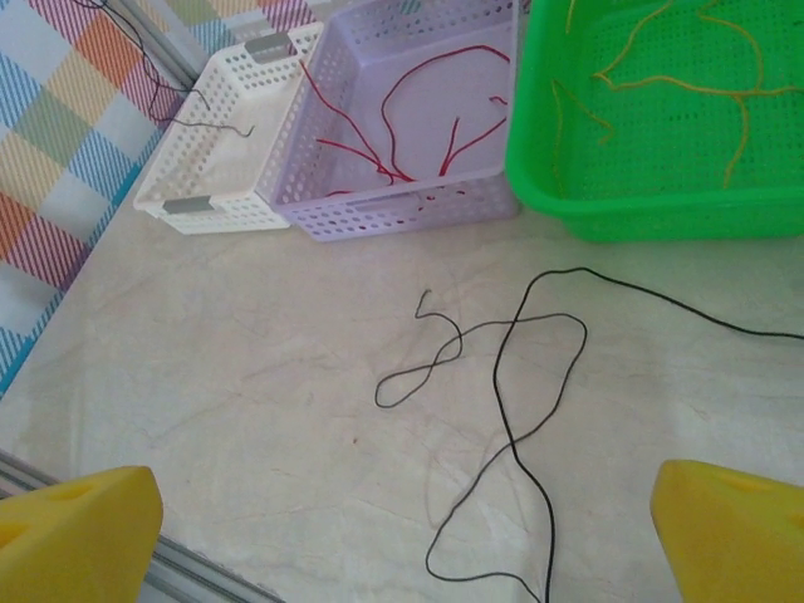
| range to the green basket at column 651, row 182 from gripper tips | 43.8 centimeters |
